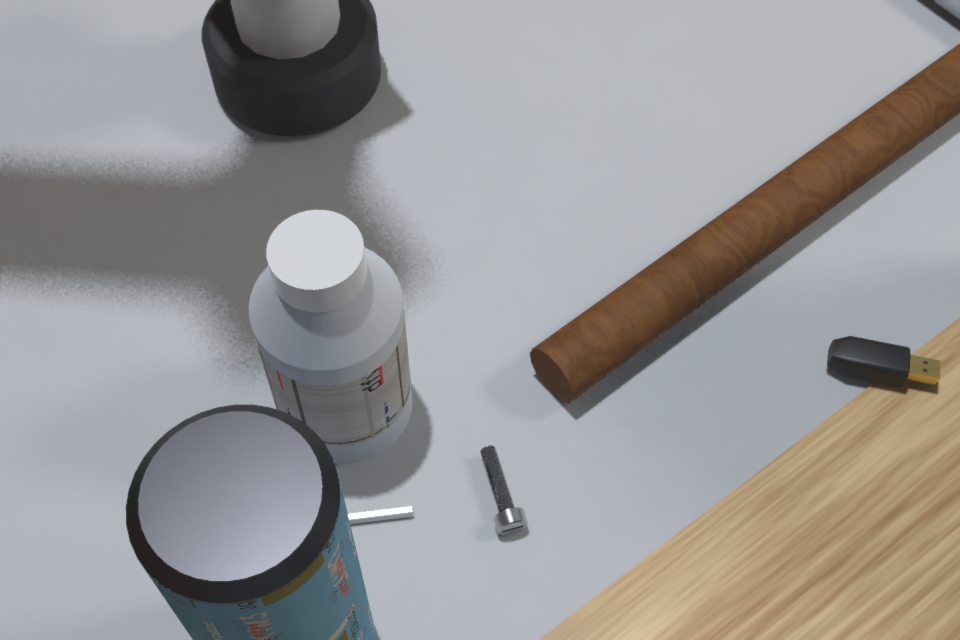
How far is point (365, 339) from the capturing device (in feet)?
1.26

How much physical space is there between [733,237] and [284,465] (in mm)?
235

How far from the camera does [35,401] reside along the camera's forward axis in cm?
45.8

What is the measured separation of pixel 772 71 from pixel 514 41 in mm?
119

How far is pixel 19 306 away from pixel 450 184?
18.2cm

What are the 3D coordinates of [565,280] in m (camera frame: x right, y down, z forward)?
(0.035, -0.016, 0.488)

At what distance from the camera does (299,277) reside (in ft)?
1.20

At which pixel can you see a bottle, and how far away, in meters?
[333, 335], 0.379 meters

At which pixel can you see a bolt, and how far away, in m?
[507,511], 0.424 m

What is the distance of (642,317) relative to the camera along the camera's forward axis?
451 mm

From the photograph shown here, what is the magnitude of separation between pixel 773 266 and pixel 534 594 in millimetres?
171

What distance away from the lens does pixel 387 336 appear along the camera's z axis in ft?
1.28

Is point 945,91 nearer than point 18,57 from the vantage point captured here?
Yes

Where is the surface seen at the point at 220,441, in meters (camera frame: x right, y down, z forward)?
(-0.065, 0.031, 0.302)

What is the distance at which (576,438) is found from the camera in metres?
0.45

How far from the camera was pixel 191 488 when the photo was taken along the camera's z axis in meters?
0.30

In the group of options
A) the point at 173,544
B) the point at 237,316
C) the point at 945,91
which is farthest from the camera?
the point at 945,91

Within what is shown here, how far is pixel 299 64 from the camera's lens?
502 millimetres
